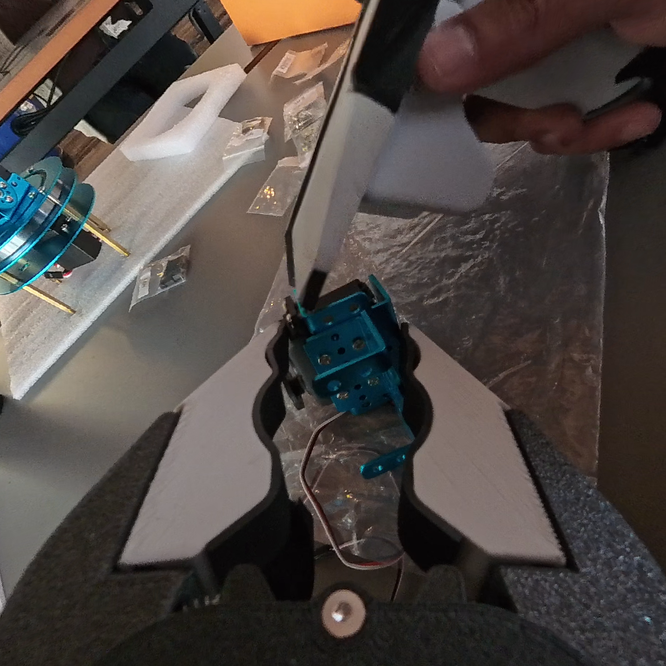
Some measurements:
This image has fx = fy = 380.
Operator: What distance separates the blue metal bracket assembly near (x=347, y=367) from the camera?
Robot: Around 13.0 cm
Operator: So how far away from us is the grey table near (x=114, y=377) in this picture?
Robot: Around 28.5 cm
Operator: Please tell me the depth of the small blue bracket near (x=382, y=464) as seen from the camera.
Robot: Around 14.5 cm
